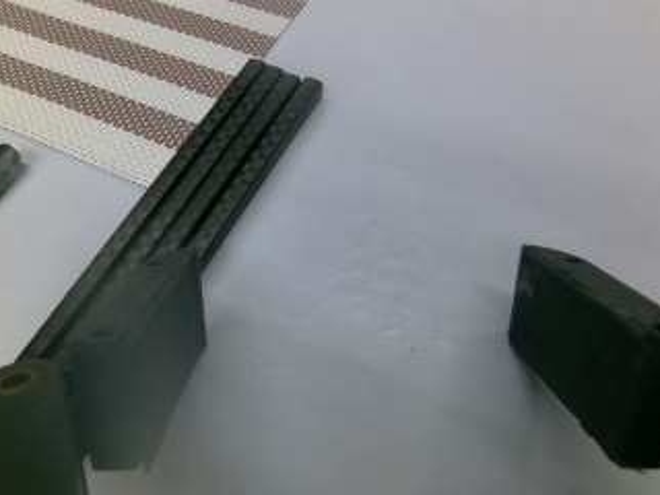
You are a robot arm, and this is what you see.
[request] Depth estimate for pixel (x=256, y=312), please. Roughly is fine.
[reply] around 11cm
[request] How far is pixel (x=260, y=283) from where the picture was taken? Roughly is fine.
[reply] around 11cm
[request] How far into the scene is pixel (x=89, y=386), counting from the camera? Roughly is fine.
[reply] around 6cm
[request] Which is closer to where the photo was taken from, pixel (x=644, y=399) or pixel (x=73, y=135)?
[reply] pixel (x=644, y=399)
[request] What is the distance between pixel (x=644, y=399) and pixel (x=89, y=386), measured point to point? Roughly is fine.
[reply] around 7cm
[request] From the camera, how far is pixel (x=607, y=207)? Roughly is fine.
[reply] around 12cm
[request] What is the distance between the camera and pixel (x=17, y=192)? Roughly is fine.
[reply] around 12cm
